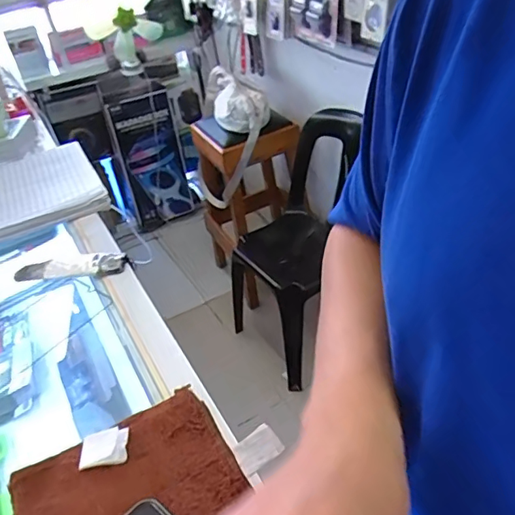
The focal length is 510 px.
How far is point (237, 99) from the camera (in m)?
1.758
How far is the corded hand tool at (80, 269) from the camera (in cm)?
53.9
